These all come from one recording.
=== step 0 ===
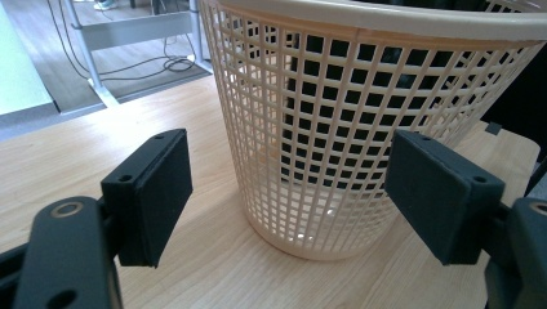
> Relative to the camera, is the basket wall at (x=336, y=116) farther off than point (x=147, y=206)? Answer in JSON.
{"answer": true}
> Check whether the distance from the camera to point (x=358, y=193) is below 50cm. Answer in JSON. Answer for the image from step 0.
{"answer": true}
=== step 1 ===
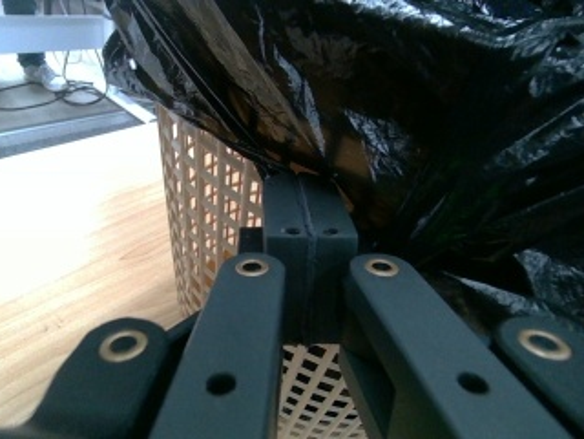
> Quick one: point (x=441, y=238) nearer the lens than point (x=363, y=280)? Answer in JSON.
{"answer": false}
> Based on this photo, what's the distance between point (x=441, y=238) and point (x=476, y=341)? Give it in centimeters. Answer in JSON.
{"answer_cm": 4.3}
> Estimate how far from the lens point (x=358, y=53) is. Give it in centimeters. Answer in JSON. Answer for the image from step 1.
{"answer_cm": 9.1}
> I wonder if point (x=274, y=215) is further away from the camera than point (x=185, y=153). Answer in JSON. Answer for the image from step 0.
{"answer": true}
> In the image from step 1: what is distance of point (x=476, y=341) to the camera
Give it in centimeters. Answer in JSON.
{"answer_cm": 6.2}
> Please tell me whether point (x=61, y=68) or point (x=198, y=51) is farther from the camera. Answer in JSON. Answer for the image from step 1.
{"answer": "point (x=61, y=68)"}
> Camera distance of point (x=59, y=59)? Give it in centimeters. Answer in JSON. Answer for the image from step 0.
{"answer_cm": 208.4}
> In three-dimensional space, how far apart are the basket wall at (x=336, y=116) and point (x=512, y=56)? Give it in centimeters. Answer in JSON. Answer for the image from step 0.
{"answer_cm": 8.6}
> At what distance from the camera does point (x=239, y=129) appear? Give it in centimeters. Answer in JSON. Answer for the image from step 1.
{"answer_cm": 13.0}
